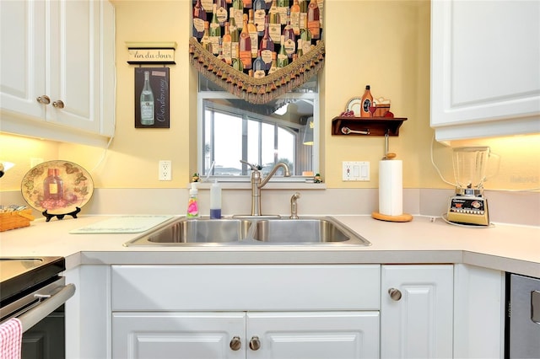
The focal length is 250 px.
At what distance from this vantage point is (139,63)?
146 cm

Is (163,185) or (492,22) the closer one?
(492,22)

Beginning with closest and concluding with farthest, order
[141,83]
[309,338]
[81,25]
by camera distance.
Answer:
[309,338]
[81,25]
[141,83]

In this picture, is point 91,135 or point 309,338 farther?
point 91,135

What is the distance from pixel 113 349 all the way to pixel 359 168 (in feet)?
4.62

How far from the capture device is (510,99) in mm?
973

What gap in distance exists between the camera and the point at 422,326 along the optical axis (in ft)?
2.76

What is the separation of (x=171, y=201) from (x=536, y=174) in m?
1.87

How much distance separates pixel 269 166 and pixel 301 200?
371 mm

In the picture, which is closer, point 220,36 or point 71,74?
point 71,74

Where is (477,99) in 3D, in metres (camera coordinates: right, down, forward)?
(0.88, -0.34, 1.04)

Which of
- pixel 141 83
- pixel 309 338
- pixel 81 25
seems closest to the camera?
pixel 309 338

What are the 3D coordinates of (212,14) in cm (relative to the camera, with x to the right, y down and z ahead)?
(-36, -103, 154)

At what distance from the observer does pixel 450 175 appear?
1.40m

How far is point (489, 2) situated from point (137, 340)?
73.3 inches

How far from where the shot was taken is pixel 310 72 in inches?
60.1

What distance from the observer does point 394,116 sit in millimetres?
1464

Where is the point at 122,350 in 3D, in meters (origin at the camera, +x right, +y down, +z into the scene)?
(-0.50, 0.58, 0.84)

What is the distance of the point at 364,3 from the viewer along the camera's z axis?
1.47m

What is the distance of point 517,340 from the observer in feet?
2.47

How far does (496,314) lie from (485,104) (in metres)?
0.80

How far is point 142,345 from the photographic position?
0.84 metres

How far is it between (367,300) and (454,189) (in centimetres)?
96
